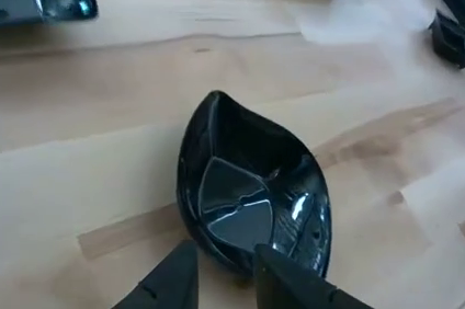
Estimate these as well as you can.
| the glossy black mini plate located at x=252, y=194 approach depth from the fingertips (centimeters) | 7 |
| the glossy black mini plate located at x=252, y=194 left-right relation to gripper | right |
